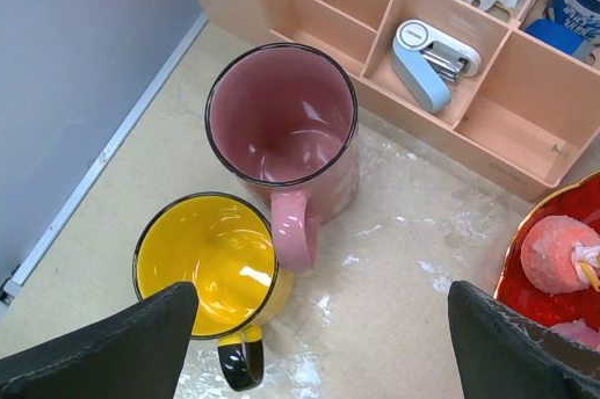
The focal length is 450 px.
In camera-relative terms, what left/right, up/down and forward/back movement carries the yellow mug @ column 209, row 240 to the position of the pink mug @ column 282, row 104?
Right 5.9 cm, up 9.5 cm and back 2.7 cm

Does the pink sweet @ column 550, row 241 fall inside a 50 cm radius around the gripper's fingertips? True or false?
True

